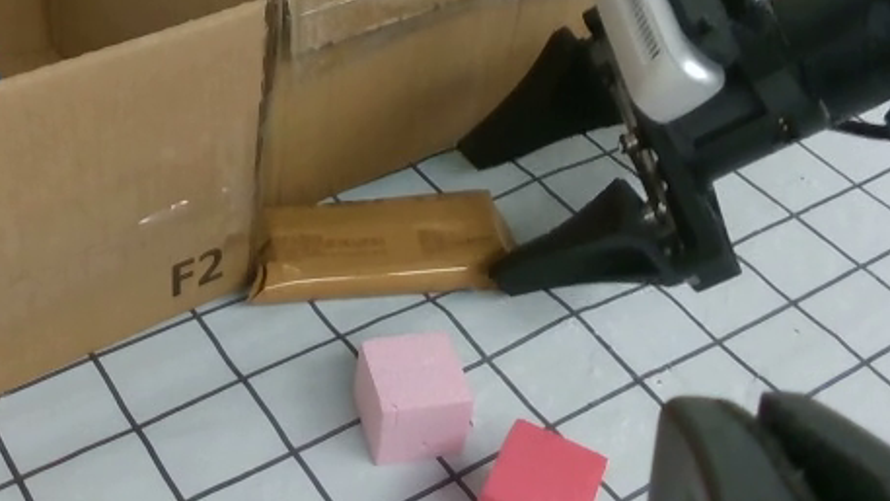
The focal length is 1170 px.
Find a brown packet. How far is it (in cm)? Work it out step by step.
Position in the image: (417, 242)
Endpoints: (259, 255), (511, 238)
Apparent size = √((511 − 259)² + (255 − 238)²) = 253 px
Physical size ≈ 11.6 cm
Distance = focal length × physical size / apparent size = 1170 × 11.6 / 253 = 53.6 cm
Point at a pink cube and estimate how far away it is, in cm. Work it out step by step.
Position in the image: (413, 394)
Endpoints: (403, 336), (424, 459)
Apparent size = √((424 − 403)² + (459 − 336)²) = 125 px
Physical size ≈ 4.7 cm
Distance = focal length × physical size / apparent size = 1170 × 4.7 / 125 = 44.0 cm
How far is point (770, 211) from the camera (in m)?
0.575
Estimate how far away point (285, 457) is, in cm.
45.5
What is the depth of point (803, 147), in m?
0.614
